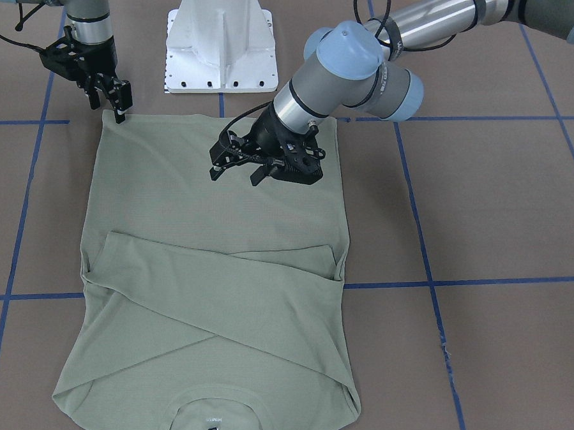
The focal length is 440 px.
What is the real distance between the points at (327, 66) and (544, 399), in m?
0.694
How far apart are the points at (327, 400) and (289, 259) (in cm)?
26.2
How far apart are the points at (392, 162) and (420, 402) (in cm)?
49.7
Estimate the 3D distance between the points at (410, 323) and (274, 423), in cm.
30.7
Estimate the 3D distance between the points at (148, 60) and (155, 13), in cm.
16.0
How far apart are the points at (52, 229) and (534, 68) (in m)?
1.211
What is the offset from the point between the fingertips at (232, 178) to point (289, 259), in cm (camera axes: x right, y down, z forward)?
10.7, 14.9, 7.2
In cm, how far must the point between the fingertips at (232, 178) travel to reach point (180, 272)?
20.5
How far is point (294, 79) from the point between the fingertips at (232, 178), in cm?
22.9
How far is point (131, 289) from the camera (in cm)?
80.9
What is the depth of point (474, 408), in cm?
76.3
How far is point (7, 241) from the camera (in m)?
0.853
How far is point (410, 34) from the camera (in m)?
0.725
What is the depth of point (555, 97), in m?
1.073
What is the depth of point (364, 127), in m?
1.011
